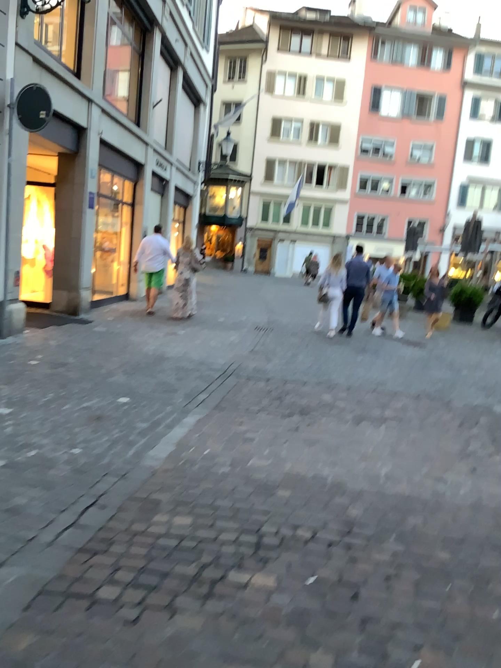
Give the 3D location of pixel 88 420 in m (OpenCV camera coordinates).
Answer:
(-1.22, 0.71, 4.22)

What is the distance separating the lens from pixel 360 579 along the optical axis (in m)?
2.37

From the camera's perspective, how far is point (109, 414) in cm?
441

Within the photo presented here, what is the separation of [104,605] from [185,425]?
2334 mm

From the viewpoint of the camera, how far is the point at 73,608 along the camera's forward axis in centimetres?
204

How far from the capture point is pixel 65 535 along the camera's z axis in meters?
2.57

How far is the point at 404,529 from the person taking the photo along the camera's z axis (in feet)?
9.50

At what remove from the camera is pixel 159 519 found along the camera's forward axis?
2.79 meters

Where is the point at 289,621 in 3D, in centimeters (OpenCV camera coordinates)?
(15, 109, 204)

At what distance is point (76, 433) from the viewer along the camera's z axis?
12.8 feet

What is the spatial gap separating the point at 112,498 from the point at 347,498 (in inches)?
52.5

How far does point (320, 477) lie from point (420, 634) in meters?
1.51

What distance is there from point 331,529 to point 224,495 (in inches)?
25.3

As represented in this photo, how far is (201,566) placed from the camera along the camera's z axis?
2.38 m

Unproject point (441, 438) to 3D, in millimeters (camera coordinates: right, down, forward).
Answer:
(1623, 947, 4691)

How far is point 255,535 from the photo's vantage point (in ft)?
8.82
